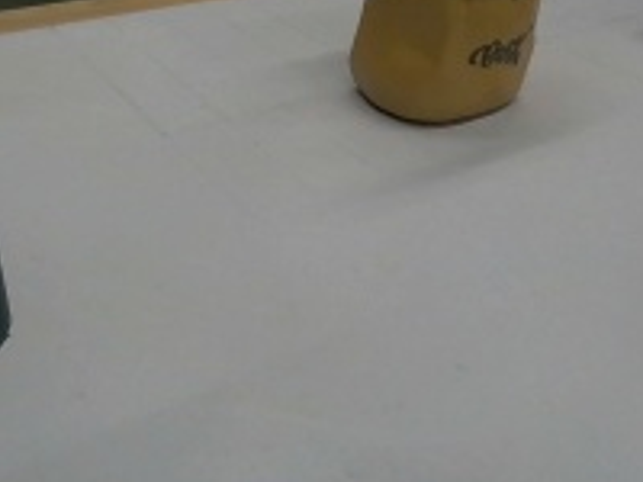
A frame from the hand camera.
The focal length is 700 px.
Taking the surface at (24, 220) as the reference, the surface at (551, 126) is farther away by 7.9cm.
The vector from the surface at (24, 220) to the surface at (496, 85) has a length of 20.3cm.
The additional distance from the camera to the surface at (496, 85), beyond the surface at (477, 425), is 13.1cm.
